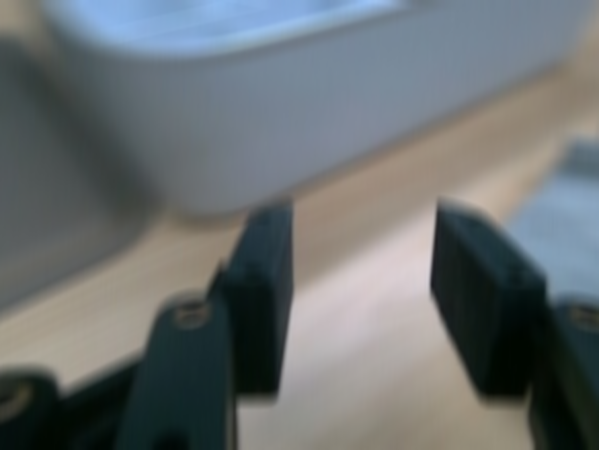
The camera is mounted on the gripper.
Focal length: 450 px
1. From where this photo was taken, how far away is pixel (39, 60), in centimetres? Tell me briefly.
It's roughly 28.1 cm from the lens.
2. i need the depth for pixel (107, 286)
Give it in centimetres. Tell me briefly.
16.8 cm or so.
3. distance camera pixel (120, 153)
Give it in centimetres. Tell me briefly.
Maybe 21.8 cm.
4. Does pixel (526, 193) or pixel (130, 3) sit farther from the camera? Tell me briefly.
It's pixel (130, 3).
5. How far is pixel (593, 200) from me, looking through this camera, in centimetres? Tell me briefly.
Looks like 18.4 cm.
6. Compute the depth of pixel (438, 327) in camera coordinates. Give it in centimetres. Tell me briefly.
That's 15.6 cm.
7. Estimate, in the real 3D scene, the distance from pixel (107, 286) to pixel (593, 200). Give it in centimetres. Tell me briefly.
I'd say 20.1 cm.
